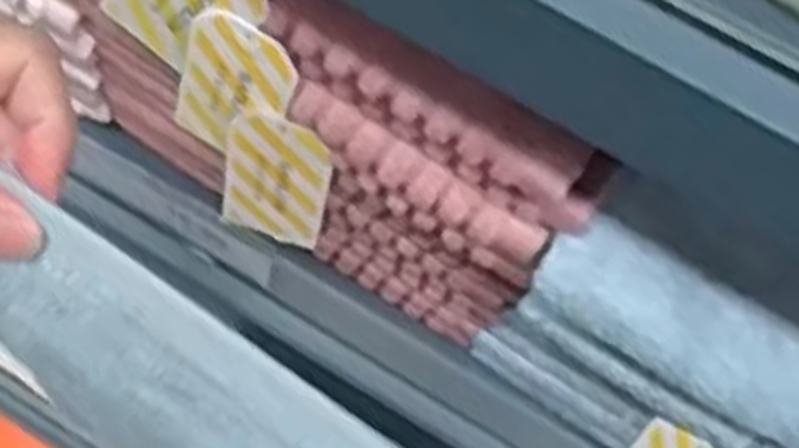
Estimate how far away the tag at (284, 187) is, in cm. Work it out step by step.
Edge pixels: (277, 114), (277, 242)
Real size ≈ 4.7 cm
Size in the image = 242 - 114 = 128 px
Focal length ≈ 1240 px
Distance from the camera = focal length · real size / size in the image = 1240 · 4.7 / 128 = 45.5 cm
